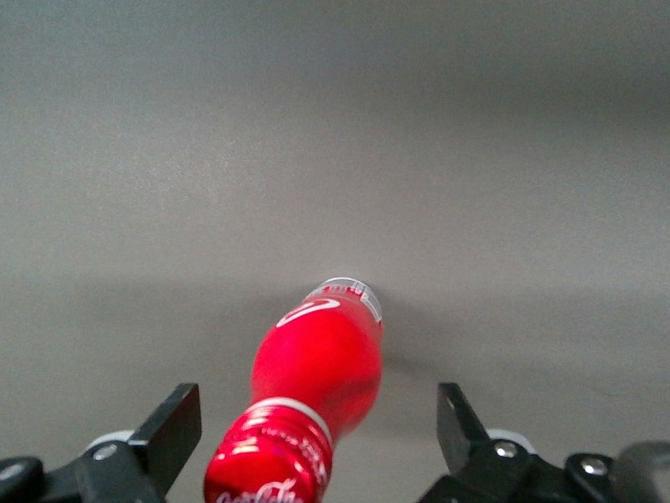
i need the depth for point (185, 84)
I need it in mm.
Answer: 267 mm
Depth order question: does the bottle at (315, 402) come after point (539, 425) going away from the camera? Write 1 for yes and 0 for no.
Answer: 0
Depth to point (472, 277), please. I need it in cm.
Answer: 26.0 cm
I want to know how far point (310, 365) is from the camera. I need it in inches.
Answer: 5.1 in
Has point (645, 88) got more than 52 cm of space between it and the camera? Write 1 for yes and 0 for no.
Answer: 0
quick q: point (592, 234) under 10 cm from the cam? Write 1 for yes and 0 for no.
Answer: 0
